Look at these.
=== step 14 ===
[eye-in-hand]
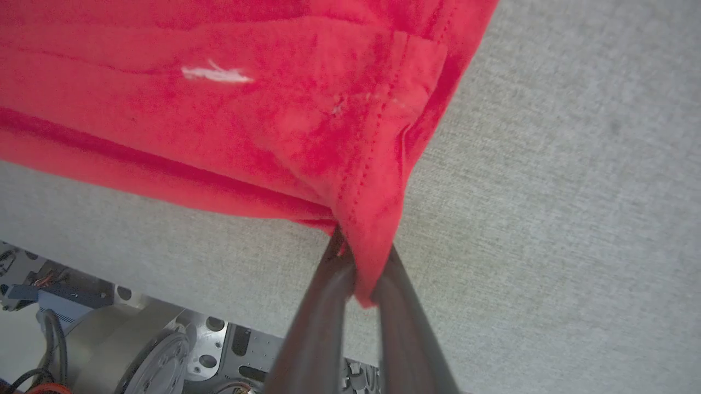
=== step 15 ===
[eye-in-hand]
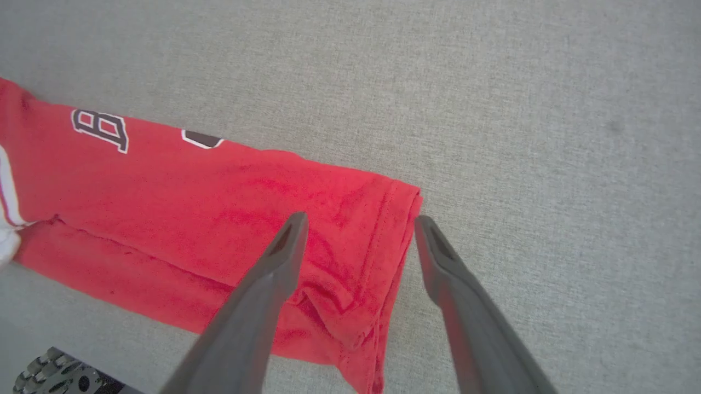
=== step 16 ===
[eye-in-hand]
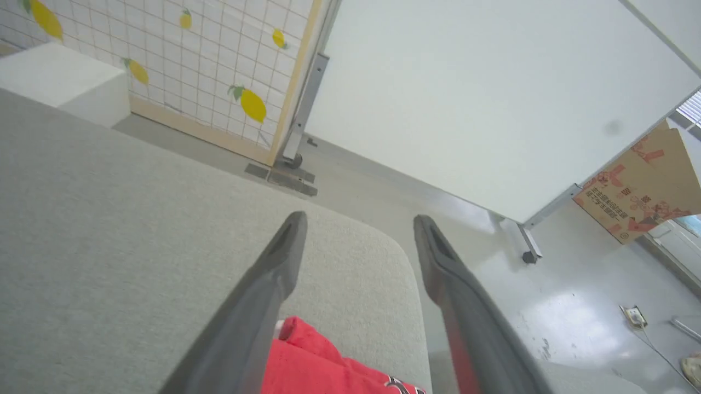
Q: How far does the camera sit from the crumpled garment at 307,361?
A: About 23.8 centimetres.
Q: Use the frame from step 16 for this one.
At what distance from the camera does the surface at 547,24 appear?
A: About 76.2 centimetres.
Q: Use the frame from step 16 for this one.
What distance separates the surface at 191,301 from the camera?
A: About 25.7 centimetres.
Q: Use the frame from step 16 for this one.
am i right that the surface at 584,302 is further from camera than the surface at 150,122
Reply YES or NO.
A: YES.
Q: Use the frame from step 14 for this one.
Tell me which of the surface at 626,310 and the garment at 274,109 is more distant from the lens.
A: The surface at 626,310.
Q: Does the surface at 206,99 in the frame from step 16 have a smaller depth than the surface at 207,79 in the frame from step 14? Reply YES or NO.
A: NO.
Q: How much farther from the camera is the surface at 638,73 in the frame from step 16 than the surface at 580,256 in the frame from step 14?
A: 71.2 centimetres.
